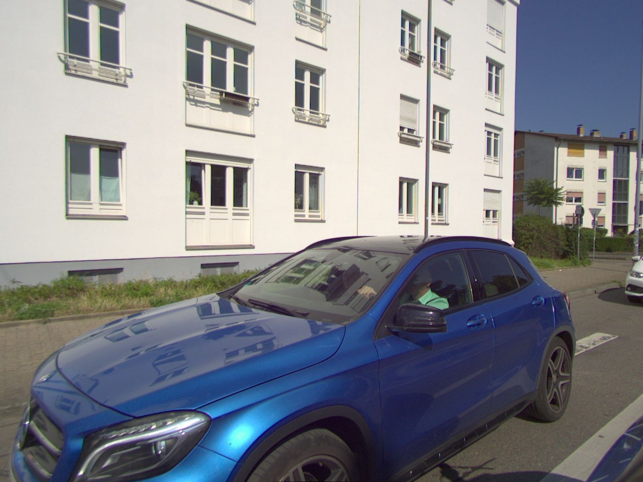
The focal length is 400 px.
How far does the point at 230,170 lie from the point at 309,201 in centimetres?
269

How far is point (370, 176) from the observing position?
13021 mm

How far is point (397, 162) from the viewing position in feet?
45.5

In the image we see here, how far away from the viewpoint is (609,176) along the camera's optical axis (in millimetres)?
50067

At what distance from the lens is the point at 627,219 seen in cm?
5169

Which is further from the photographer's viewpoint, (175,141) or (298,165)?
(298,165)

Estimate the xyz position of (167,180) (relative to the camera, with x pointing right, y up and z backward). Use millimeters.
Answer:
(-3513, 1327, -9026)

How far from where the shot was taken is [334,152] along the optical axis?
12.1 meters

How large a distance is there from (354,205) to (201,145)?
5.14 m

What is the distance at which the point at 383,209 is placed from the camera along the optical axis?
1345 centimetres

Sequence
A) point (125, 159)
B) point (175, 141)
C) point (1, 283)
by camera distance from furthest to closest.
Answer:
point (175, 141)
point (125, 159)
point (1, 283)

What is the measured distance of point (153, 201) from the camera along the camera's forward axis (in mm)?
8846

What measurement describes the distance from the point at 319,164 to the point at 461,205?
746 cm

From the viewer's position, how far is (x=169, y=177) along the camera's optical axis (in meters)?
9.06

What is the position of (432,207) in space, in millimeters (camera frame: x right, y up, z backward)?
(4186, 1216, -15116)

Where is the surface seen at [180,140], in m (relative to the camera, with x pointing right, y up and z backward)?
(-3.27, 2.24, -9.20)

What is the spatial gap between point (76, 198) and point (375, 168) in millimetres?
8582

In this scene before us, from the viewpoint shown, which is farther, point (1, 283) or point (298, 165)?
point (298, 165)

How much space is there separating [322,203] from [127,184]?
5462mm

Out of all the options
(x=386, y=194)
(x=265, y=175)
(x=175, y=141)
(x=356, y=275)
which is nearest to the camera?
(x=356, y=275)

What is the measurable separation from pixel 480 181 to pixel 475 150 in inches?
51.0

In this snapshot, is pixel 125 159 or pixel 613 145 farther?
pixel 613 145

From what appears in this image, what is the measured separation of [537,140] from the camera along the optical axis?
168ft
